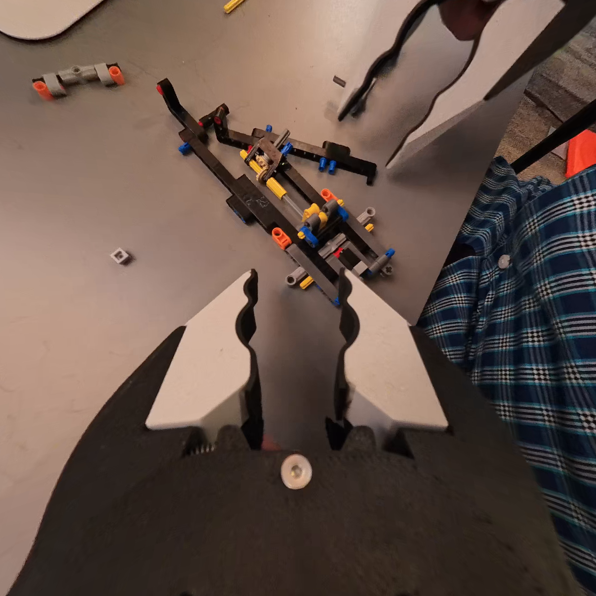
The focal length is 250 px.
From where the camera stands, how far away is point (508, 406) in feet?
0.469

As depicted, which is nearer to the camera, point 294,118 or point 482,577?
point 482,577

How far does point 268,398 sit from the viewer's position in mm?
161

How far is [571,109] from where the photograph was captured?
4.273 ft

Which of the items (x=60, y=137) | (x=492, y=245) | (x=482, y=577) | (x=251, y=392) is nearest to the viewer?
(x=482, y=577)

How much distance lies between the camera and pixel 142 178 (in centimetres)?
18.0

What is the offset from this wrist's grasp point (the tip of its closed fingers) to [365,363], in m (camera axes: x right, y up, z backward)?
(0.021, -0.036, 0.075)

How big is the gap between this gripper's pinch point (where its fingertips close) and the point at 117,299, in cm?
11.8

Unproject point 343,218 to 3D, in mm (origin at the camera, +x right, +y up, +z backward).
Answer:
(32, 55, -174)

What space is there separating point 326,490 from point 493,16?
221 mm

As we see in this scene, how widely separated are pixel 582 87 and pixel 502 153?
789 mm

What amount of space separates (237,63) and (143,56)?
73mm

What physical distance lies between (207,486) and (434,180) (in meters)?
0.253

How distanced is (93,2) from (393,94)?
259 millimetres

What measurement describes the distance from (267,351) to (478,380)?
0.140 meters

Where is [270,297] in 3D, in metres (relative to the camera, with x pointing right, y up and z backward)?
(-0.019, 0.000, -0.175)

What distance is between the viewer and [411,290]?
189 millimetres

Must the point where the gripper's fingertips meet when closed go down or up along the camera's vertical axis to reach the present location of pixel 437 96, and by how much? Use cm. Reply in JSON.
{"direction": "up", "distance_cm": 10.9}

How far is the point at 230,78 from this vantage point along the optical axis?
0.683ft

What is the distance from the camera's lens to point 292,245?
0.577 ft

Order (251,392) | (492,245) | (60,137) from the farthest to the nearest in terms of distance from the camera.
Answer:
(492,245) → (60,137) → (251,392)

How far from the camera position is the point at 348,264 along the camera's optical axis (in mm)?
174

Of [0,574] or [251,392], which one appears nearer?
[251,392]

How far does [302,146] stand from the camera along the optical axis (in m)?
0.196

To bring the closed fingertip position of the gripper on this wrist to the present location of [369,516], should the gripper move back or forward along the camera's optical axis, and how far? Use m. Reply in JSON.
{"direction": "back", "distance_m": 0.108}

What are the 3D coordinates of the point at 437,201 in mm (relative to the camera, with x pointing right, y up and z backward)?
(117, 80, -209)
